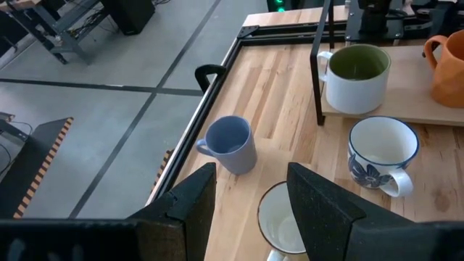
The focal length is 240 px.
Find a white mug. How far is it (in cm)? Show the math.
Pixel: (384, 141)
Endpoints: (377, 188), (387, 116)
Span in pixels = √((387 - 377)² + (188 - 116)²) = 73 px
Physical span ≈ 11.0 cm
Distance = focal length · physical span / span in pixels = 240 · 11.0 / 73 = 36.2 cm
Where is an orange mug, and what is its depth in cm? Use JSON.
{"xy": [448, 68], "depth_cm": 35.1}
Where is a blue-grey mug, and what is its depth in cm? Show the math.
Pixel: (226, 144)
Endpoints: (210, 127), (256, 158)
Span in pixels = √((256 - 210)² + (158 - 127)²) = 55 px
Physical span ≈ 11.1 cm
Distance = focal length · physical span / span in pixels = 240 · 11.1 / 55 = 48.4 cm
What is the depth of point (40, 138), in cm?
235.2
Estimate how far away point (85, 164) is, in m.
1.97
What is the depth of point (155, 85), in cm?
234.5
